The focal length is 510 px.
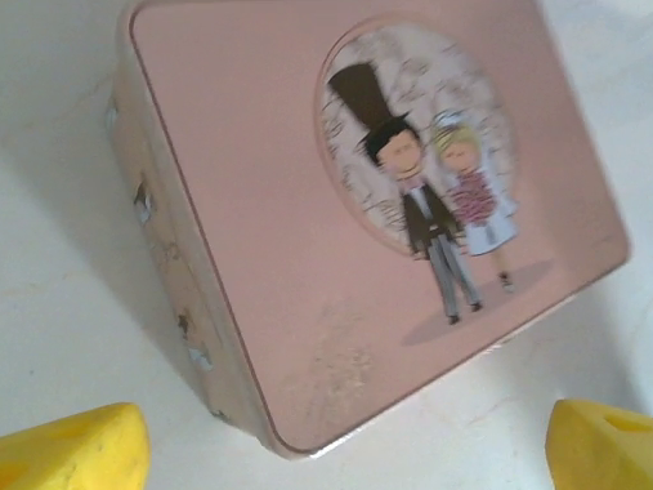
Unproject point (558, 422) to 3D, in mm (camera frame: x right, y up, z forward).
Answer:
(41, -31, 89)

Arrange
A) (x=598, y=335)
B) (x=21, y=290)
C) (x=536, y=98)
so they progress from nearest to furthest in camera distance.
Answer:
(x=21, y=290)
(x=536, y=98)
(x=598, y=335)

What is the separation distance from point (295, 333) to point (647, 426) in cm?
12.8

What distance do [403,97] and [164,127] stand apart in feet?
0.362

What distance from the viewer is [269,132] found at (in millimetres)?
197

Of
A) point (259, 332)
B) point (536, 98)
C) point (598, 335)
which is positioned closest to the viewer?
point (259, 332)

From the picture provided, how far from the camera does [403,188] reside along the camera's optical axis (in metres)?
0.224

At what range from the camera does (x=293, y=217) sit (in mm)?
196

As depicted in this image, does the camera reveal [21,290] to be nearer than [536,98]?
Yes

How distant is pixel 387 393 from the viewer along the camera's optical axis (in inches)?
7.99

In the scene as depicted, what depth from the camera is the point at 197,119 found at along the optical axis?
0.604ft

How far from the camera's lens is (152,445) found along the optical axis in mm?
237

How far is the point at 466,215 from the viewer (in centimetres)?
23.9

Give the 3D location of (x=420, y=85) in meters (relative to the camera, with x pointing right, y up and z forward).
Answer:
(0.045, 0.076, 0.238)

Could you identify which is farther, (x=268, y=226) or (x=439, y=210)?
(x=439, y=210)

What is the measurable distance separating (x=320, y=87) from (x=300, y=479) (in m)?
0.197

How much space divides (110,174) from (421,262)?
156mm

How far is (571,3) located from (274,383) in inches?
18.62

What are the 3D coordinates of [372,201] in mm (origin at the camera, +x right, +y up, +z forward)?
(20, 18, 215)

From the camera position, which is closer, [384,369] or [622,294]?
[384,369]

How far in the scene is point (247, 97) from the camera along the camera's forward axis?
0.639ft

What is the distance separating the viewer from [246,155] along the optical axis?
0.191m

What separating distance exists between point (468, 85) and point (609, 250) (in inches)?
5.05
